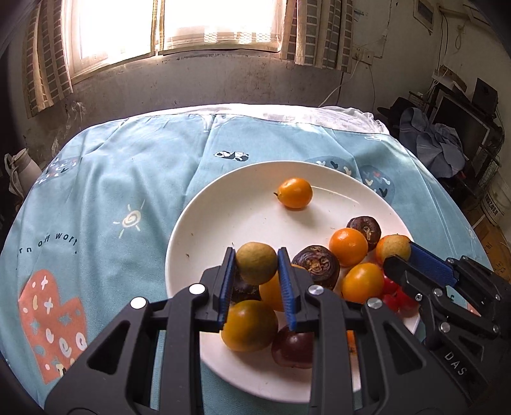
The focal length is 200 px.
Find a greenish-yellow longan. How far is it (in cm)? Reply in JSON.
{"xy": [255, 262], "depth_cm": 10.9}
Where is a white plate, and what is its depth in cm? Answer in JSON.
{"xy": [204, 204], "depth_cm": 19.2}
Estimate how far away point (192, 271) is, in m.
0.16
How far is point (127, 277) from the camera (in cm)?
14.7
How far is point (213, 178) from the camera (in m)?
0.25
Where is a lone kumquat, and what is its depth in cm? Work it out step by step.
Position in the image: (294, 192)
Endpoints: (283, 205), (307, 181)
Apparent span = sqrt((307 - 283)^2 + (205 - 181)^2) = 34 px
Actual span: about 3.8 cm
Distance = focal length * actual span / apparent span = 200 * 3.8 / 34 = 22.4 cm
